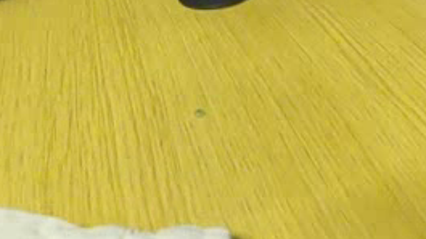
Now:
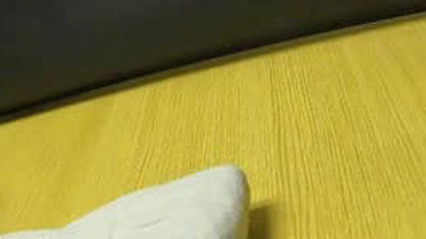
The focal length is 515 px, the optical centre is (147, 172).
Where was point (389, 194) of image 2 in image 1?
out of view
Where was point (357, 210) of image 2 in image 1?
out of view
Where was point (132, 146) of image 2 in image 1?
out of view
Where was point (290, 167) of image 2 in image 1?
out of view
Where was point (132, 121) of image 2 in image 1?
out of view
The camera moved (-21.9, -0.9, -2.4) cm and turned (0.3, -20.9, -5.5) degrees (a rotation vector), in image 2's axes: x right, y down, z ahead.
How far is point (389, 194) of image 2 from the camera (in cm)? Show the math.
Match in image 1: out of view, so can't triangulate
Estimated depth ≈ 32.8 cm
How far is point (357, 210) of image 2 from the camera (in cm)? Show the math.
Match in image 1: out of view, so can't triangulate
Estimated depth ≈ 32.9 cm
